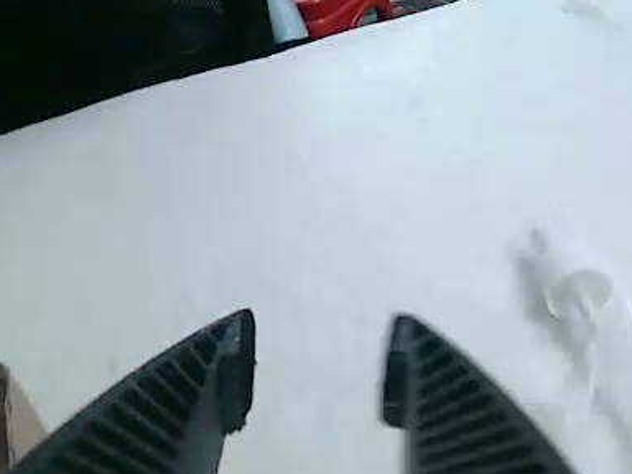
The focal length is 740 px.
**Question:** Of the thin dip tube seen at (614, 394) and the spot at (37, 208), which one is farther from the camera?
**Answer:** spot at (37, 208)

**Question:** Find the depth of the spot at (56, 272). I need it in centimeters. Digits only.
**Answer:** 35.7

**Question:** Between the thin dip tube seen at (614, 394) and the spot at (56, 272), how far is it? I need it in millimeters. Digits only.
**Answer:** 251

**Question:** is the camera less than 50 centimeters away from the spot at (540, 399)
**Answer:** yep

